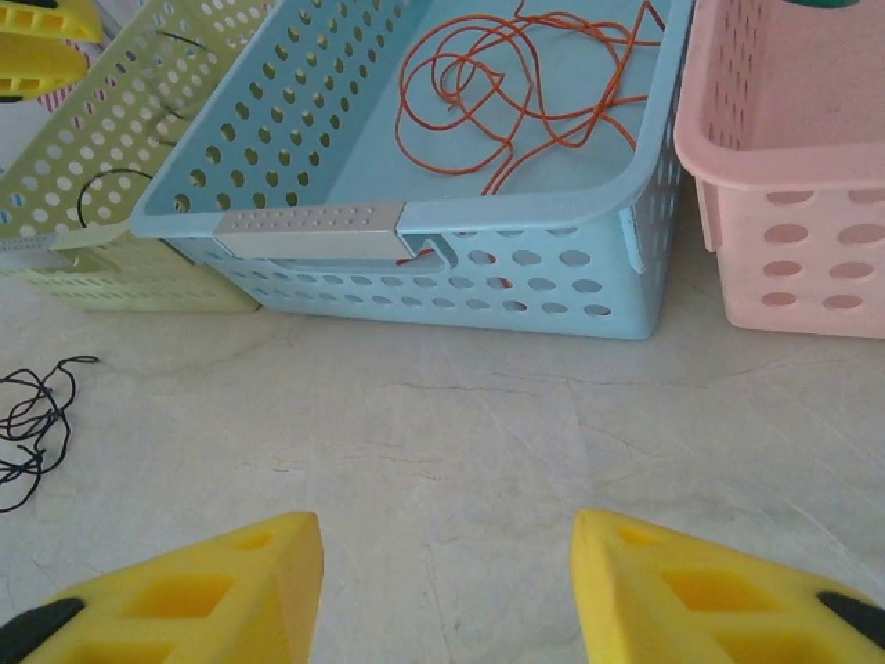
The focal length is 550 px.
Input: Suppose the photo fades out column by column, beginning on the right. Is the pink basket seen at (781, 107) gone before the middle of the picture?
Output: Yes
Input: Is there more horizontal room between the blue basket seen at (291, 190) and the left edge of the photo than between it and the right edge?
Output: No
